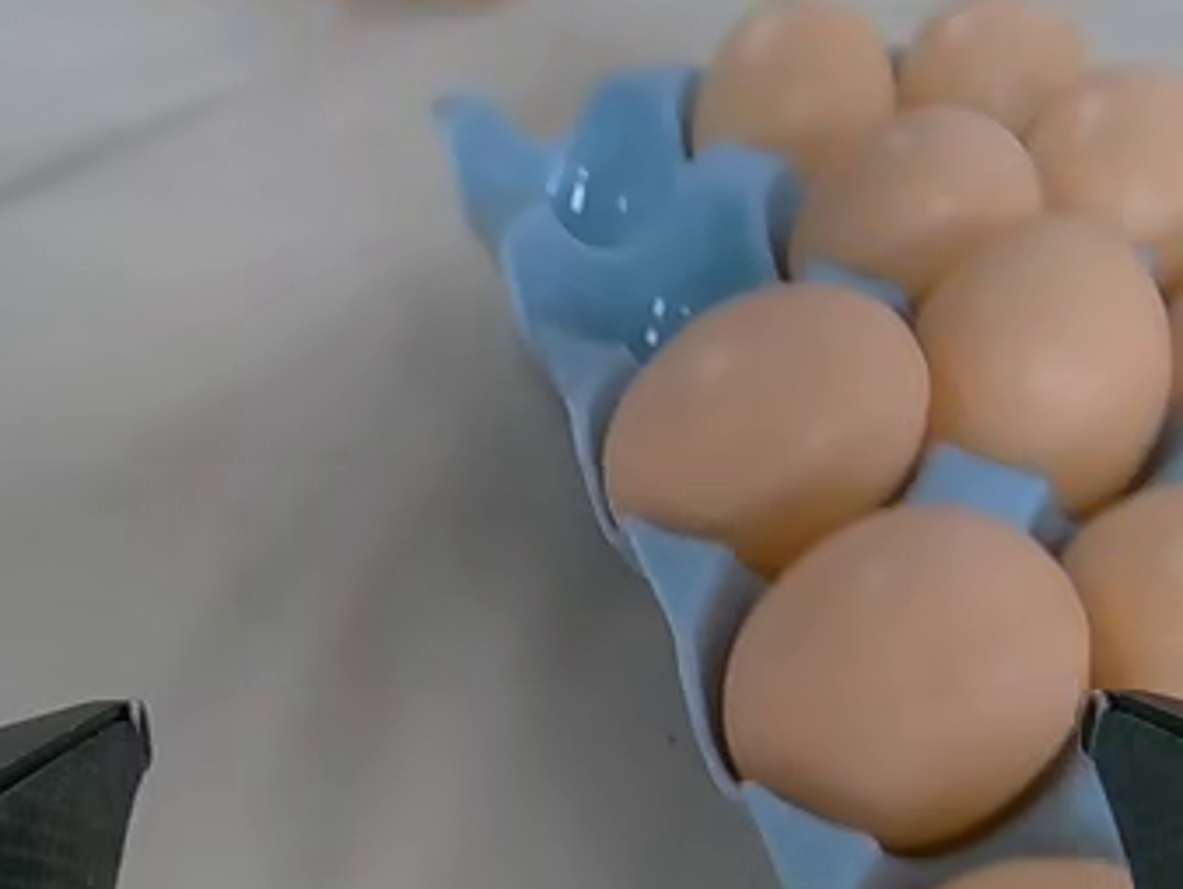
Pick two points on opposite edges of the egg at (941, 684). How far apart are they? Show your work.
Real size: about 4.0 cm
Edges: (765, 596), (1063, 745)
Size in the image = sqrt((1063 - 765)^2 + (745 - 596)^2) = 333 px
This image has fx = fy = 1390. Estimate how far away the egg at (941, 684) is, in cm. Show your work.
Distance from the camera = focal length * real size / size in the image = 1390 * 4.0 / 333 = 16.7 cm
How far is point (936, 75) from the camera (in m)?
0.280
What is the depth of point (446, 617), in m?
0.222
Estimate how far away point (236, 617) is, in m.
0.221
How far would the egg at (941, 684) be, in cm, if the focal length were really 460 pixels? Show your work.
Distance from the camera = focal length * real size / size in the image = 460 * 4.0 / 333 = 5.5 cm
